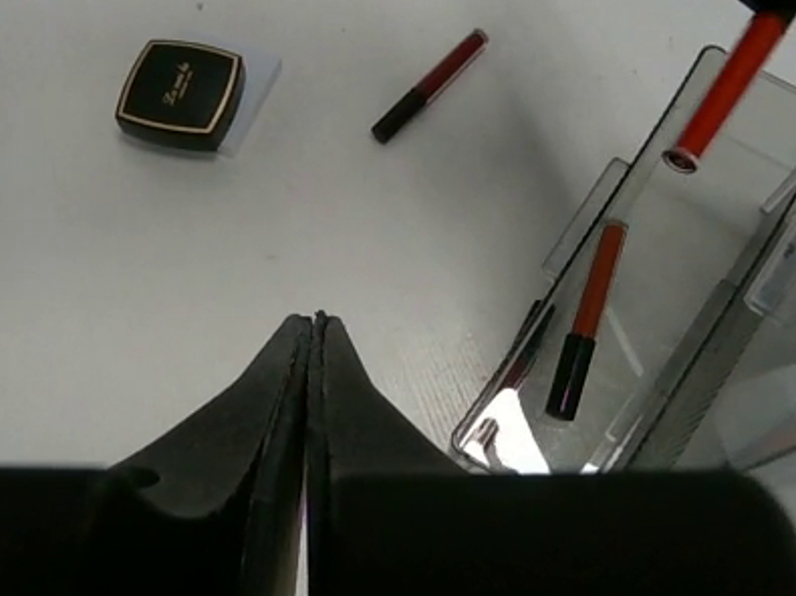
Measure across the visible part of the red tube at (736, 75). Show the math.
Actual size ≈ 6.6 cm
Edge pixels: (676, 168), (777, 13)
Apparent size = √((777 - 676)² + (168 - 13)²) = 185 px
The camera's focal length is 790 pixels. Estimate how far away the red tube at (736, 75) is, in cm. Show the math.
Depth = focal length × actual size / apparent size = 790 × 6.6 / 185 = 28.2 cm
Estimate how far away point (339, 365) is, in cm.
11.7
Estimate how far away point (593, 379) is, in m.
0.422
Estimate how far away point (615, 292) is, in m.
0.444
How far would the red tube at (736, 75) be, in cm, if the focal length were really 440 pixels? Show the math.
Depth = focal length × actual size / apparent size = 440 × 6.6 / 185 = 15.7 cm
